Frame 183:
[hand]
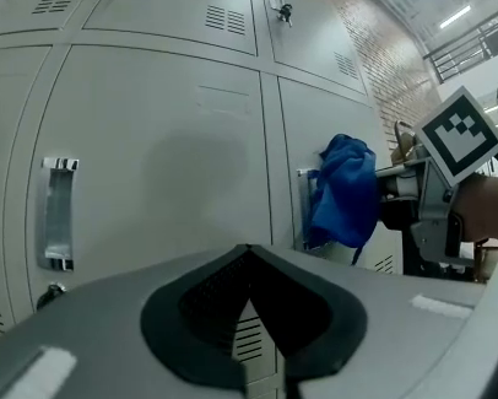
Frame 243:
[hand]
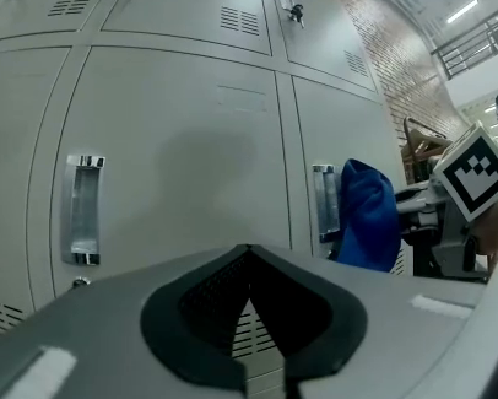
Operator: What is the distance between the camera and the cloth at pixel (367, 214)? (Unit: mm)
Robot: 204 millimeters
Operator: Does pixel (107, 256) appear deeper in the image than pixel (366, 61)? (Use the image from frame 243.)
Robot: no
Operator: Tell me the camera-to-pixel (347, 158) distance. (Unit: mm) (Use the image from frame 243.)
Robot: 272 millimeters
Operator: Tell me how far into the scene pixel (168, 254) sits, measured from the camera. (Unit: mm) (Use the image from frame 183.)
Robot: 174 millimeters
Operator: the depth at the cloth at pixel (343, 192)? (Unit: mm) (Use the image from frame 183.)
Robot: 193 millimeters
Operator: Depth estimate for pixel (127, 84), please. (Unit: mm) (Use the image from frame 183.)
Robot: 159 millimeters
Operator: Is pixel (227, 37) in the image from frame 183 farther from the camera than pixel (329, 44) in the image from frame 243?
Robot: no
